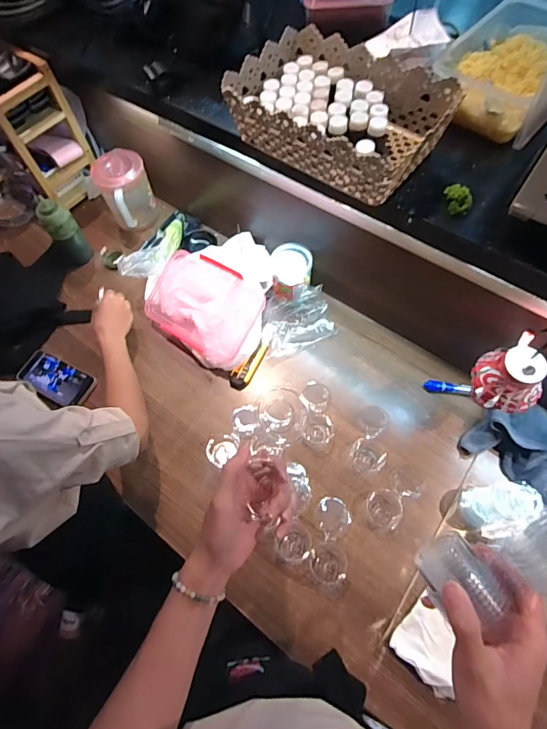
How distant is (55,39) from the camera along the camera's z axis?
0.874 m

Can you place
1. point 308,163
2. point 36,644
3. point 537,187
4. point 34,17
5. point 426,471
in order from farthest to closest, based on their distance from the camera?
point 36,644, point 34,17, point 426,471, point 308,163, point 537,187

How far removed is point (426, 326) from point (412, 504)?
339 millimetres

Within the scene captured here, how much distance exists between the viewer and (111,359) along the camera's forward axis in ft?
2.315

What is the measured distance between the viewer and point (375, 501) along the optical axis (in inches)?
28.58

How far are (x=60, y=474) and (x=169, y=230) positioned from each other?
64.2cm

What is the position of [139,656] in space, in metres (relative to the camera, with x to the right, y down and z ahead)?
(-0.132, 0.285, 0.412)

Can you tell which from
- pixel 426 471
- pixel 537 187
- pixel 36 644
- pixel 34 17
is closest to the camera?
pixel 537 187

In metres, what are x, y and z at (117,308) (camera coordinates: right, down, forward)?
(-0.302, -0.111, 0.772)

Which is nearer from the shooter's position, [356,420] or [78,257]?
[356,420]

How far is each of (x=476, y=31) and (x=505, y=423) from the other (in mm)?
642

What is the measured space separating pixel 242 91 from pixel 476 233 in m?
0.405

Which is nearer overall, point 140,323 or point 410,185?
point 410,185

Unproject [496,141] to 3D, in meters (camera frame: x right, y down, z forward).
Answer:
(0.339, -0.341, 0.602)

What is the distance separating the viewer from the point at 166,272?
877 mm

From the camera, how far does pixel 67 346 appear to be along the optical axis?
873mm

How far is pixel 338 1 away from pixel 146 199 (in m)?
0.564

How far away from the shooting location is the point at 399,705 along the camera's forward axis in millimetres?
606

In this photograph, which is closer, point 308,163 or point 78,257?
point 308,163

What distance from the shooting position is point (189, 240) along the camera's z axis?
95.9 centimetres

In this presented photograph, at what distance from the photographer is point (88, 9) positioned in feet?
2.730

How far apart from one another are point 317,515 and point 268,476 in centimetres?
31.9

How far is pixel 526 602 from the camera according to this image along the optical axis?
35.2 centimetres
